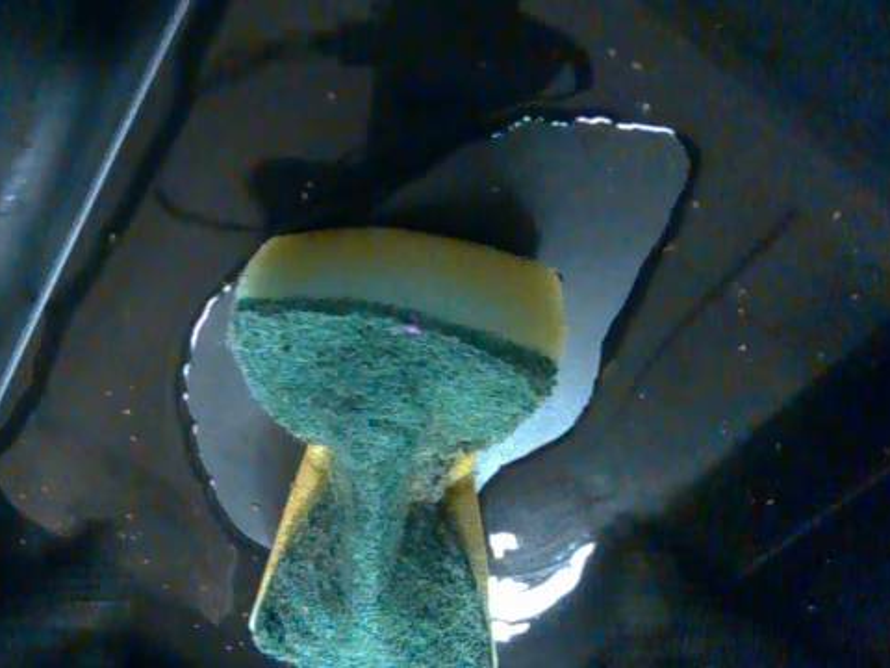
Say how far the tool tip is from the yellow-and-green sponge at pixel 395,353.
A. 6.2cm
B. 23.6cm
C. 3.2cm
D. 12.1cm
C

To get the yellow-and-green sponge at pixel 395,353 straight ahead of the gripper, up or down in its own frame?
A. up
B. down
A

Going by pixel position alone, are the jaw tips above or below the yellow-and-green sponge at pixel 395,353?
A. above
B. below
B

